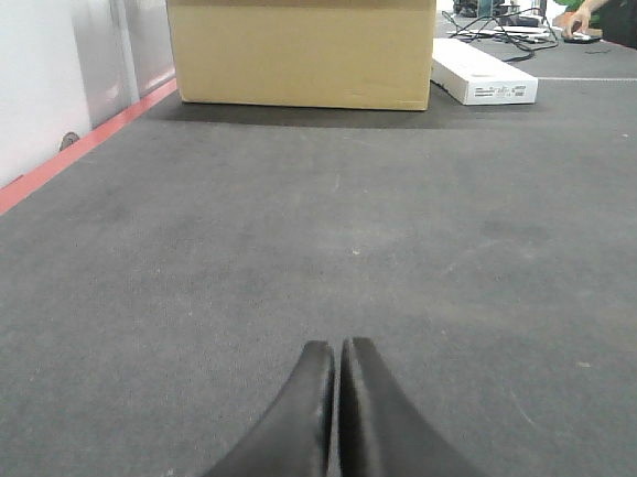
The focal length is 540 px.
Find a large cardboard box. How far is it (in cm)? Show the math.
Location: (302, 54)
Edge pixels: (173, 56), (432, 56)
Size in the image = 432 - 173 = 259 px
True size ~ 45.5 cm
Depth = focal length * true size / size in the image = 540 * 45.5 / 259 = 94.9 cm
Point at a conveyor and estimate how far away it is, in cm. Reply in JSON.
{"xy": [497, 274], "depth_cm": 47.2}
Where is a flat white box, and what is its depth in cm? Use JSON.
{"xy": [484, 80], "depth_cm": 102.2}
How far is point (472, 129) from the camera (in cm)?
88.7
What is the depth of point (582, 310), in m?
0.425
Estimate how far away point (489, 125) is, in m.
0.916
